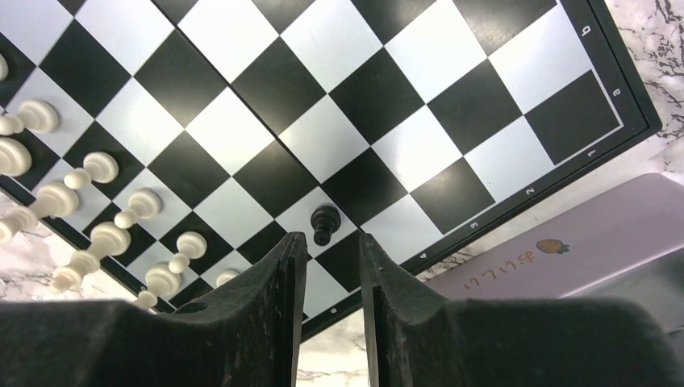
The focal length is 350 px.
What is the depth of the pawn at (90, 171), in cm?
17.5
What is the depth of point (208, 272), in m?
0.205
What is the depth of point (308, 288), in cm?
20.6
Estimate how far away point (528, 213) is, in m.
0.197
